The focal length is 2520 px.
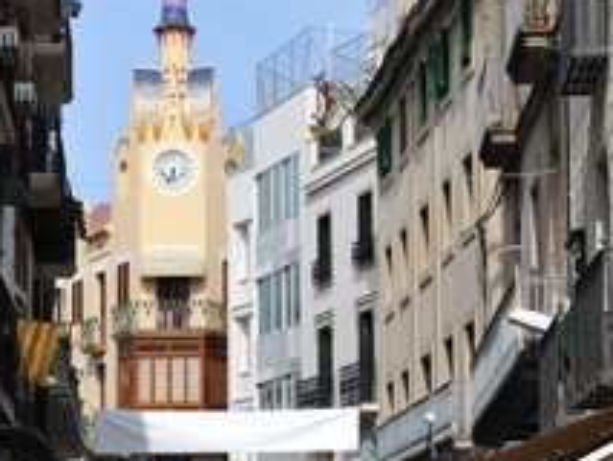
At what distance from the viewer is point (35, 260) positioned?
4465cm

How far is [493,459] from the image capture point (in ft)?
62.0

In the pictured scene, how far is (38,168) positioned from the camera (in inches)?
1526

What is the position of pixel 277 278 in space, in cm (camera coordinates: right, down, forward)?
(-80, 132, 7001)

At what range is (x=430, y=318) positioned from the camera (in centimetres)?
4599

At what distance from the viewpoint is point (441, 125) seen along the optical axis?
4294 centimetres

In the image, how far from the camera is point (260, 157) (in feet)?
236

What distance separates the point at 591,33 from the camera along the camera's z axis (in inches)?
937

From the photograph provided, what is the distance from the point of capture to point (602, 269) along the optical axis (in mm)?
21346

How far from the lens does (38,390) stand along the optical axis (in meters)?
37.4

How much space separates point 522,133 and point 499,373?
326 centimetres

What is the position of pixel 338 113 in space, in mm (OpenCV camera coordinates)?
(748, -2749, 59566)

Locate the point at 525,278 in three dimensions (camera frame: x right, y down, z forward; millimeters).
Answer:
(2611, 567, 30015)

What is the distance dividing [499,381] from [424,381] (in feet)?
55.9

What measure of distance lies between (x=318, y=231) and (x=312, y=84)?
3.82 m

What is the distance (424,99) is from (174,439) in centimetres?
1028
